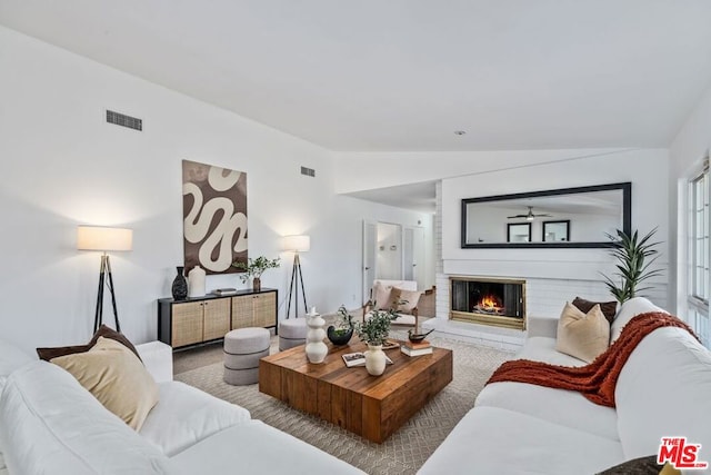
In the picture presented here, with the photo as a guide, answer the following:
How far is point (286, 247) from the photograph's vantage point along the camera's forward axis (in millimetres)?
5344

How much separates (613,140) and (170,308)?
207 inches

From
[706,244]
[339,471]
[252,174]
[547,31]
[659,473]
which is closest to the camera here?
[659,473]

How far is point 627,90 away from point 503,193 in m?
2.39

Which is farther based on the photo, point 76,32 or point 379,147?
point 379,147

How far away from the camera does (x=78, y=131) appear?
351cm

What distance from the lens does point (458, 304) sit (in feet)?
17.4

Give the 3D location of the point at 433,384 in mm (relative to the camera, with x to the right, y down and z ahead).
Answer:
(617, 1155, 2699)

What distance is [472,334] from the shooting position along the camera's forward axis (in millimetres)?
4566

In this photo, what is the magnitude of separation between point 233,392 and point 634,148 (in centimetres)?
504

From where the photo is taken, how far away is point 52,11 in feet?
9.07

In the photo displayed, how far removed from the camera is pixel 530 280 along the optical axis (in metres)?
4.70

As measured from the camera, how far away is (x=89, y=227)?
3.25 metres

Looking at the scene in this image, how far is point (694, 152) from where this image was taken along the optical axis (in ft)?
9.43

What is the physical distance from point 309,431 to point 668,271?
417 centimetres

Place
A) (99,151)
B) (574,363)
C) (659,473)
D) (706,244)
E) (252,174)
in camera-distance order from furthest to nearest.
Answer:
(252,174) → (99,151) → (706,244) → (574,363) → (659,473)

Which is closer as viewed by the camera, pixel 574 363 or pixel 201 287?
pixel 574 363

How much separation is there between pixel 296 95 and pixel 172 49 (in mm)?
1206

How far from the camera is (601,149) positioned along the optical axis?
4.19 m

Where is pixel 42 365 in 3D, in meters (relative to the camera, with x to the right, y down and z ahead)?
(-1.08, 0.44, 1.18)

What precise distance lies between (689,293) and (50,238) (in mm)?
6330

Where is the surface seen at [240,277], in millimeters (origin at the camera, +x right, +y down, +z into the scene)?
(-1645, 572, 4902)
